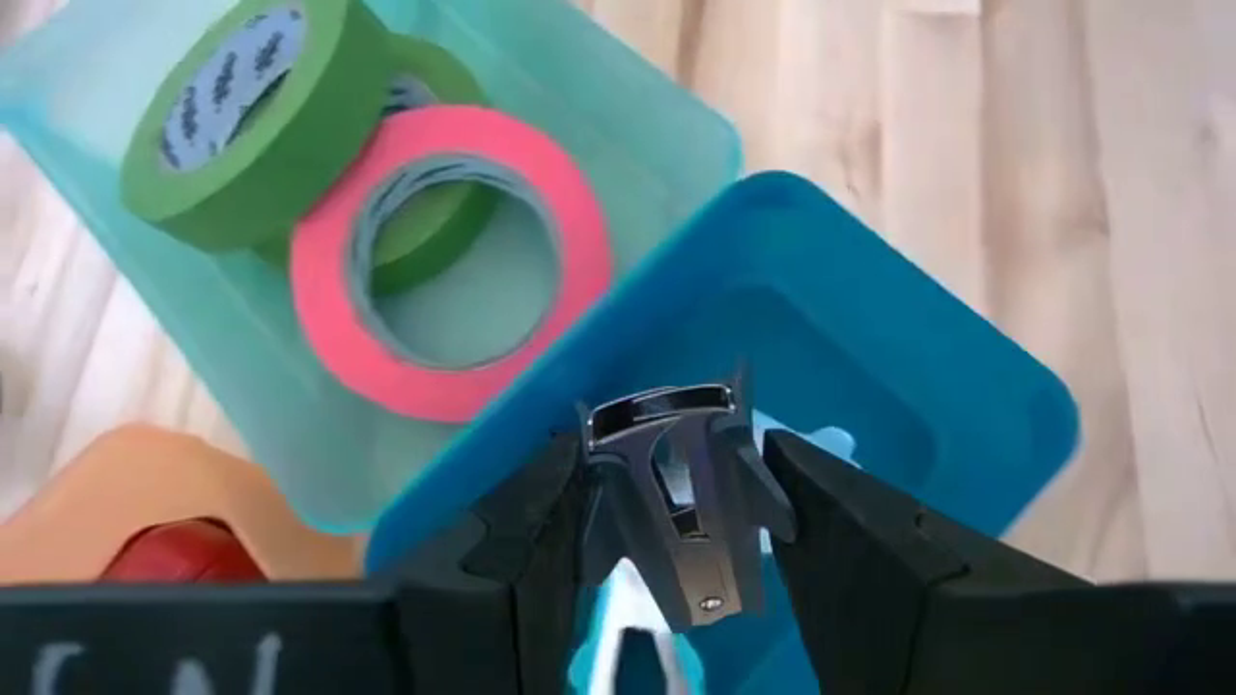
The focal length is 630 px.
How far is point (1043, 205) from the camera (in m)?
0.26
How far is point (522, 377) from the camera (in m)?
0.19
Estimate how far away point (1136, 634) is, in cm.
3.8
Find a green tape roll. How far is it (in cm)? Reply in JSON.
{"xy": [263, 112], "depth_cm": 21.4}
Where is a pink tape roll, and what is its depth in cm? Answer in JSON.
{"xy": [439, 143], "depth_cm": 23.5}
